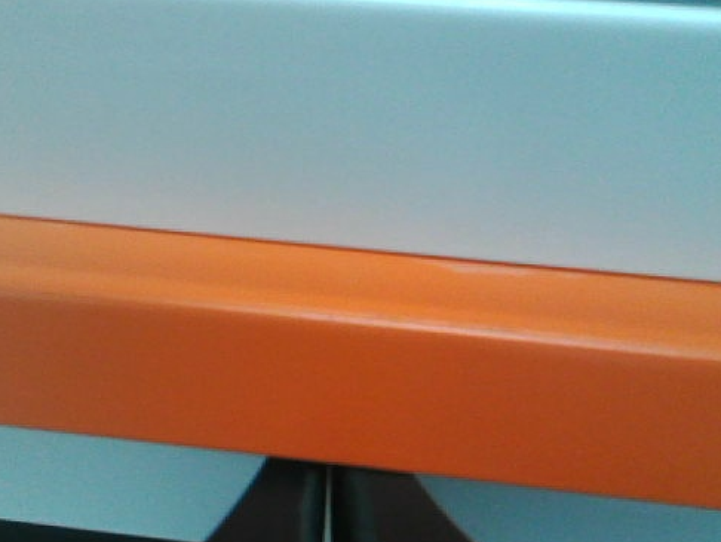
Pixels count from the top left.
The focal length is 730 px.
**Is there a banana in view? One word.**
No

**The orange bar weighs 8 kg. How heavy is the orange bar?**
The orange bar weighs 8 kg.

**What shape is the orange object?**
A long, straight bar

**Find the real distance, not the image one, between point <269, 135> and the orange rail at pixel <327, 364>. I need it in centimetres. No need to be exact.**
4 centimeters

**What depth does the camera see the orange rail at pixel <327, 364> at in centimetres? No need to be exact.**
10 centimeters

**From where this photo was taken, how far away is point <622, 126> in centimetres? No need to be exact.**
11 centimeters

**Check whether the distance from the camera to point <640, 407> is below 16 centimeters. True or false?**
True

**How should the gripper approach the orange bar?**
Slowly, avoiding scratches

